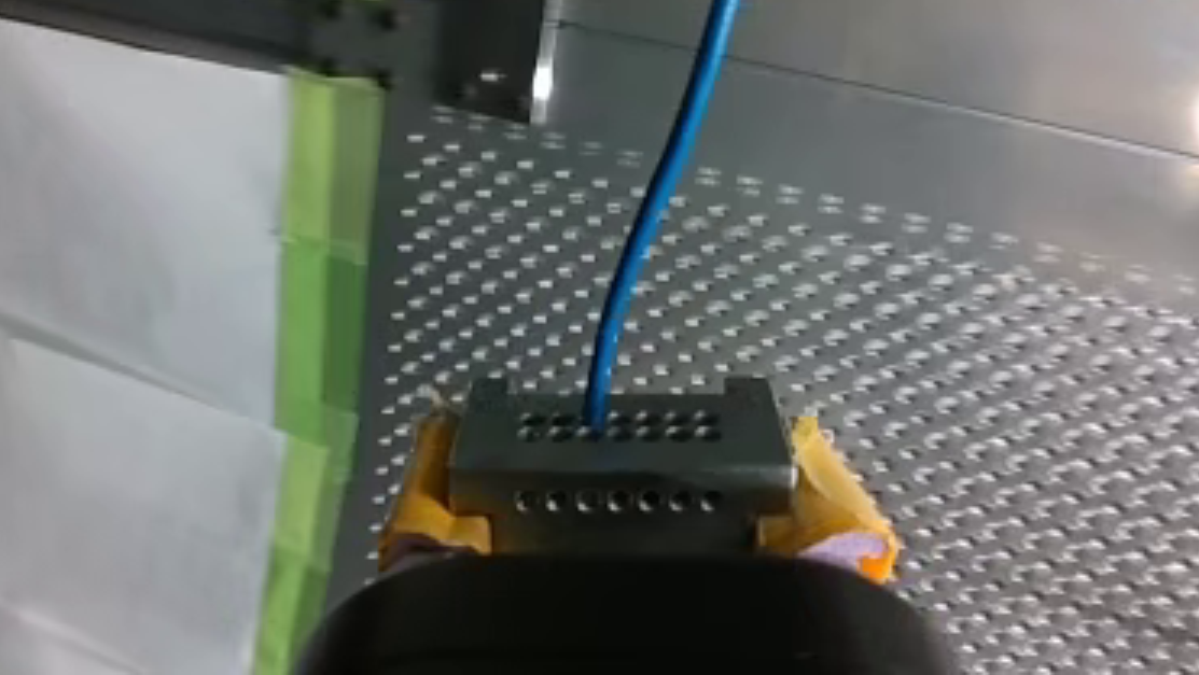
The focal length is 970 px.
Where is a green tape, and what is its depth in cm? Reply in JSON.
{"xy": [334, 104], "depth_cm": 51.0}
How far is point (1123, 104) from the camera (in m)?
0.425
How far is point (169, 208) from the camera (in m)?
0.554
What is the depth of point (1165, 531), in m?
0.479
